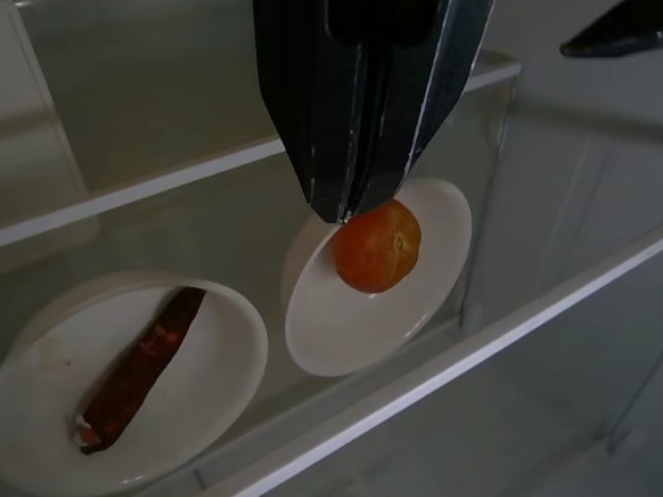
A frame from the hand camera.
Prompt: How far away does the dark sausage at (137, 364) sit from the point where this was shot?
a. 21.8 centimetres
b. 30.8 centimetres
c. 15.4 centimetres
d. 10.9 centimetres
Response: b. 30.8 centimetres

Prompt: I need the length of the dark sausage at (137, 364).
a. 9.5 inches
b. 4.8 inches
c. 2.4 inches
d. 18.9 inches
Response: b. 4.8 inches

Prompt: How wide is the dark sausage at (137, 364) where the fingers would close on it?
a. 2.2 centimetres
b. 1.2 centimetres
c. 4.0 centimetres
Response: a. 2.2 centimetres

